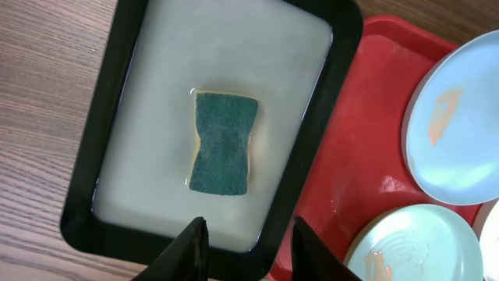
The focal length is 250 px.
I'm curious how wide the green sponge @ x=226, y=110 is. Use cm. Approximately 4.5 centimeters.
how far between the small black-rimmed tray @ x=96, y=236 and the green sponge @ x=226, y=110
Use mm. Approximately 163 millimeters.
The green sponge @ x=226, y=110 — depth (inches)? Approximately 8.5 inches.
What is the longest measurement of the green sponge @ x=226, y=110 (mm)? Approximately 88 millimeters.
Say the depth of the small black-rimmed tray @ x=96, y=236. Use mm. Approximately 225 millimeters.
